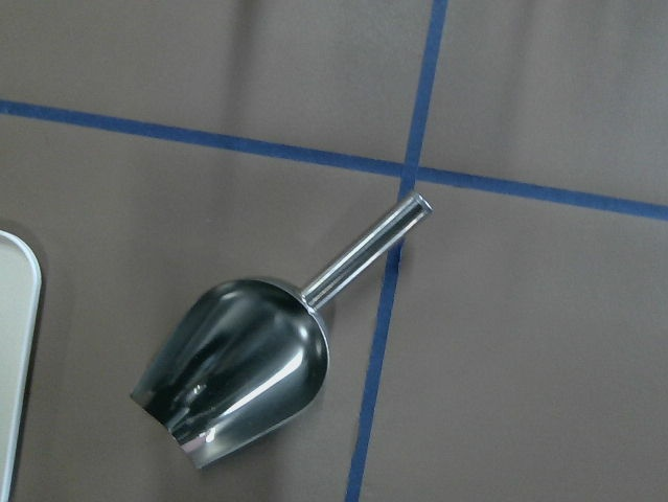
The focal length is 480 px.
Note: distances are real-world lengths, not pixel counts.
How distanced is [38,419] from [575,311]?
0.390 m

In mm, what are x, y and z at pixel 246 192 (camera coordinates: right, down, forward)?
(-62, -41, 339)

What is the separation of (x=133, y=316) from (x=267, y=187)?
132 millimetres

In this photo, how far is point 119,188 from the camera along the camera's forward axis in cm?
34.1

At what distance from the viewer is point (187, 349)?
31.7cm

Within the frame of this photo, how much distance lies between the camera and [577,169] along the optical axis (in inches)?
13.11

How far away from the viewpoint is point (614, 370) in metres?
0.338

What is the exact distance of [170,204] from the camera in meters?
0.340

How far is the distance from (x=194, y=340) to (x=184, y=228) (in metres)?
0.080

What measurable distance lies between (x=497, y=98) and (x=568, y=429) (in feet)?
0.776

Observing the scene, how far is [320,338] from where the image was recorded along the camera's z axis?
0.314 m

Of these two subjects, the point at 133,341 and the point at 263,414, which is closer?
the point at 263,414

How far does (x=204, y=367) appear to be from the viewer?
32.0 cm

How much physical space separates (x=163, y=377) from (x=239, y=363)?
52 millimetres

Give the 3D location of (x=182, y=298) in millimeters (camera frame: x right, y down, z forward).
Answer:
(-107, 34, 343)

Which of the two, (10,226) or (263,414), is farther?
(10,226)

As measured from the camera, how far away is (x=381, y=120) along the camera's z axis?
1.098ft

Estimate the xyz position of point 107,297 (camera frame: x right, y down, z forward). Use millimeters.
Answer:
(-161, 33, 344)

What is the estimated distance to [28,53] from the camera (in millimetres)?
339
